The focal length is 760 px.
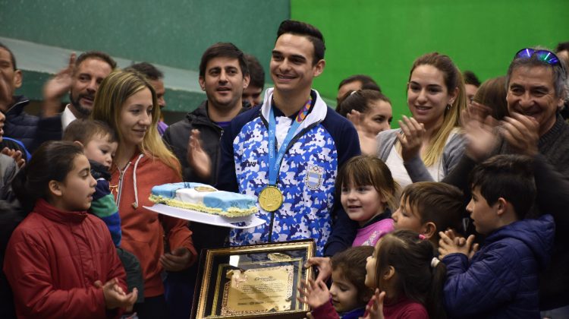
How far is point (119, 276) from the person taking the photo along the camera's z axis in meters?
3.78

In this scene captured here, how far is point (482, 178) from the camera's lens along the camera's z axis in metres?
3.33

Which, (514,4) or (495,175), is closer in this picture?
(495,175)

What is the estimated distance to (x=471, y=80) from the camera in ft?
23.5

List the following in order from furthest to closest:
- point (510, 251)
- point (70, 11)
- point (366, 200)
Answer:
point (70, 11) > point (366, 200) > point (510, 251)

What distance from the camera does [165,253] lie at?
421 centimetres

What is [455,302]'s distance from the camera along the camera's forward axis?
3137 millimetres

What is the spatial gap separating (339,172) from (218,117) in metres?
1.51

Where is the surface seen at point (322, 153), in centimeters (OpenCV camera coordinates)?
(20, -3, 391)

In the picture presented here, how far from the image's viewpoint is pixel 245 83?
5.55m

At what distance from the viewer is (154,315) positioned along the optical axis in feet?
13.8

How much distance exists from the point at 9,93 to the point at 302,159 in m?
2.11

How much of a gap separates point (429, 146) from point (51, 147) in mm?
2102

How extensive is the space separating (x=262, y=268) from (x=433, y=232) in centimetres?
84

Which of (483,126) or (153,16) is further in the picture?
(153,16)

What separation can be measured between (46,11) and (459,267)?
5.36 m

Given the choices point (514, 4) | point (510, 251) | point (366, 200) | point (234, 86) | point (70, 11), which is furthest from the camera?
point (514, 4)

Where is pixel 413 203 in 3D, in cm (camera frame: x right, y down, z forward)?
(62, 21, 368)

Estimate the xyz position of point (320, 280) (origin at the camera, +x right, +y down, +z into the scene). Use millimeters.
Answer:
(165, 553, 3475)

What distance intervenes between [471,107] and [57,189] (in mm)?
2085

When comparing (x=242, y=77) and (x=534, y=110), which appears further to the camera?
(x=242, y=77)

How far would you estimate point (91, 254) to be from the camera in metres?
3.62

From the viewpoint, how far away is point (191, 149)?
437 cm
